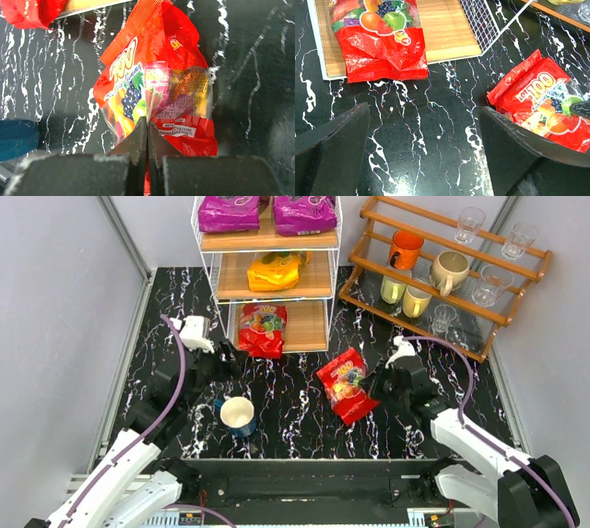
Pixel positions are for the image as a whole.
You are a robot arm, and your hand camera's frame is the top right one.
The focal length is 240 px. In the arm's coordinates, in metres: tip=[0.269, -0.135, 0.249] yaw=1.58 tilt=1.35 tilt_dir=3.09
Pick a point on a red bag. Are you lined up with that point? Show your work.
Red bag: at (378, 31)
Where the gripper would land if lowered straight down: (380, 163)
Gap right in the picture: about -0.029 m
Gap up in the picture: about 0.180 m
Picture right, in the arm's axes = (cos(yaw), sin(yaw)) = (cos(1.58), sin(1.58)) = (-0.009, 1.000)
Picture up, in the arm's axes = (-sin(yaw), cos(yaw)) = (-1.000, -0.009)
Move = gap right * picture right + gap up * picture up = -0.029 * (-0.009, 1.000) + 0.180 * (-1.000, -0.009) = (-0.180, -0.031) m
New position = tip + move = (0.269, -0.135) + (-0.180, -0.031) = (0.089, -0.166) m
Length of the move = sqrt((-0.180)^2 + (-0.031)^2) = 0.183 m
Lined up (within 0.02 m)? 0.183 >= 0.02, so no
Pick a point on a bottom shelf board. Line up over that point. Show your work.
Bottom shelf board: at (443, 22)
Where the gripper would land if lowered straight down: (380, 163)
Gap right in the picture: about 0.096 m
Gap up in the picture: about 0.274 m
Picture right, in the arm's axes = (cos(yaw), sin(yaw)) = (cos(1.58), sin(1.58)) = (-0.009, 1.000)
Picture up, in the arm's axes = (-sin(yaw), cos(yaw)) = (-1.000, -0.009)
Move = gap right * picture right + gap up * picture up = 0.096 * (-0.009, 1.000) + 0.274 * (-1.000, -0.009) = (-0.275, 0.094) m
New position = tip + move = (0.269, -0.135) + (-0.275, 0.094) = (-0.006, -0.041) m
Length of the move = sqrt((-0.275)^2 + 0.094^2) = 0.291 m
Lined up already (within 0.02 m)? 0.291 >= 0.02, so no
